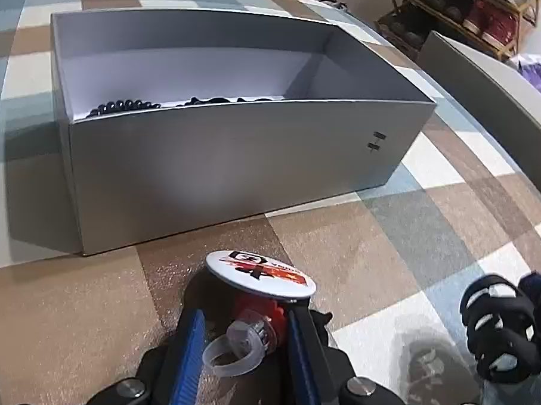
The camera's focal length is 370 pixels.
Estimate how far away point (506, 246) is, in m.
0.224
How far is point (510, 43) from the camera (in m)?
1.009
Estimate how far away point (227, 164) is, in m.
0.135
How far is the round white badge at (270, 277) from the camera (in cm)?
13.1
